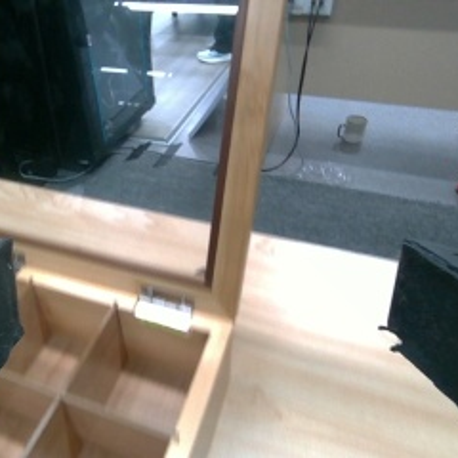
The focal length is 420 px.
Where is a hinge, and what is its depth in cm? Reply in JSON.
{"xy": [163, 310], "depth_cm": 27.9}
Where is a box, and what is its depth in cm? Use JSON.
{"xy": [111, 380], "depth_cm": 30.5}
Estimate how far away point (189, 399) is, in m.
0.228
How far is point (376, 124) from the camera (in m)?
1.862
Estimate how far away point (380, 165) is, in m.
1.633
